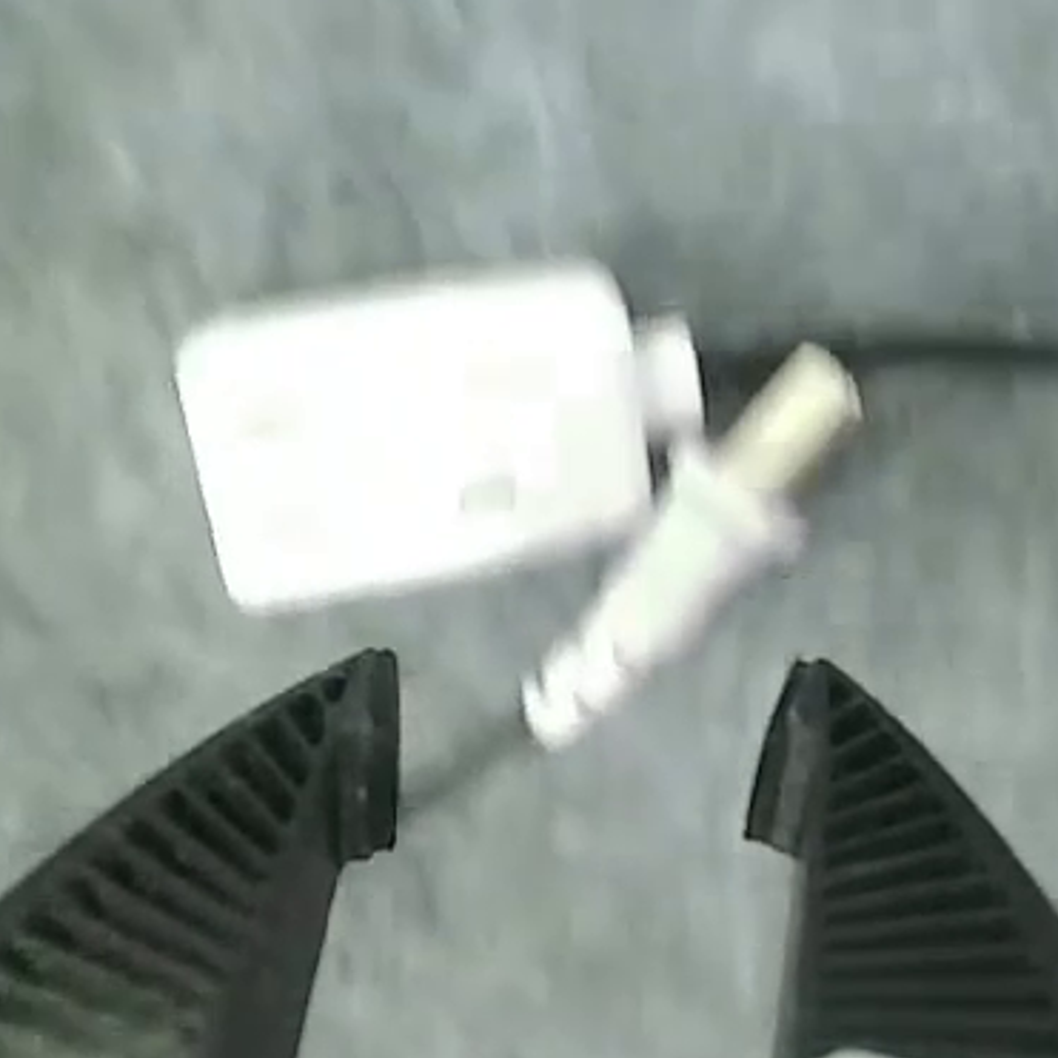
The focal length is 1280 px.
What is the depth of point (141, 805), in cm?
10.4
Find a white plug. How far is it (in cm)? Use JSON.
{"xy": [728, 523], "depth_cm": 14.5}
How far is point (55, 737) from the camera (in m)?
0.172
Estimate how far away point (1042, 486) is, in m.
0.159
